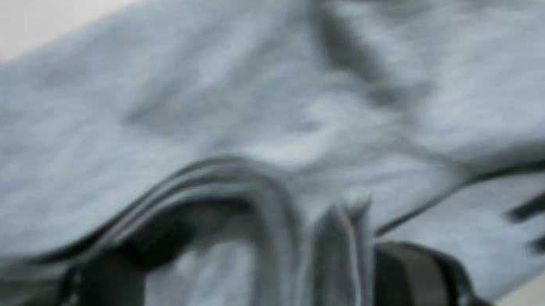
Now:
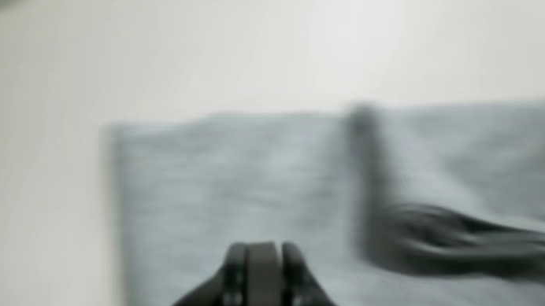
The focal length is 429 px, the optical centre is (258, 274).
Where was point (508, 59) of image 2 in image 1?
out of view
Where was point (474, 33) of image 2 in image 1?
out of view
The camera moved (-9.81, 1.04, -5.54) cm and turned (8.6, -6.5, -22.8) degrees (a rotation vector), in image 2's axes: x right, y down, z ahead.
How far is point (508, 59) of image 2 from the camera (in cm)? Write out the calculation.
In image 1: out of view, so can't triangulate
Depth: about 23.9 cm
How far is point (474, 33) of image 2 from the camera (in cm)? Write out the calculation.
In image 1: out of view, so can't triangulate
Depth: about 24.3 cm
